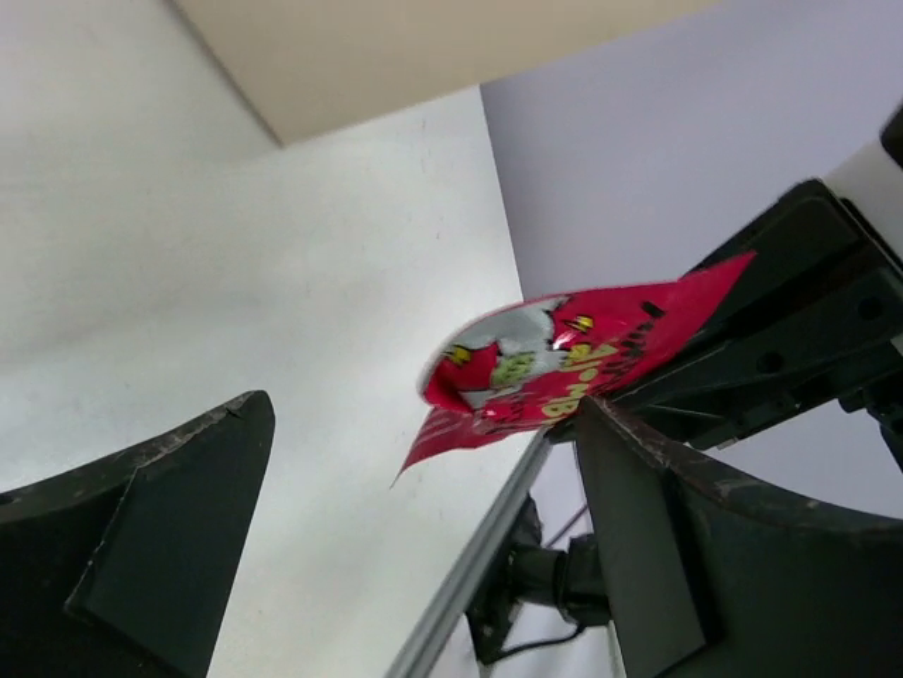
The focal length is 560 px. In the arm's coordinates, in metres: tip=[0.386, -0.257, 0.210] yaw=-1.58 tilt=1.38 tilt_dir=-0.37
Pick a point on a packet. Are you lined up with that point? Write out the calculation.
Packet: at (565, 365)
Going straight down, the gripper lands at: (49, 438)
Gap right in the picture ≈ 0.026 m
Gap up in the picture ≈ 0.013 m
Picture right, in the arm's axes = (cos(yaw), sin(yaw)) = (cos(-1.58), sin(-1.58)) = (-0.009, -1.000)
Picture up, in the arm's axes = (-sin(yaw), cos(yaw)) = (1.000, -0.009)
Move = gap right · picture right + gap up · picture up = 0.026 · (-0.009, -1.000) + 0.013 · (1.000, -0.009) = (0.013, -0.026) m
New position = tip + move = (0.386, -0.257) + (0.013, -0.026) = (0.399, -0.283) m
Distance to move = √(0.013² + (-0.026)²) = 0.029 m
Lined up (within 0.02 m)? 0.029 ≥ 0.02, so no
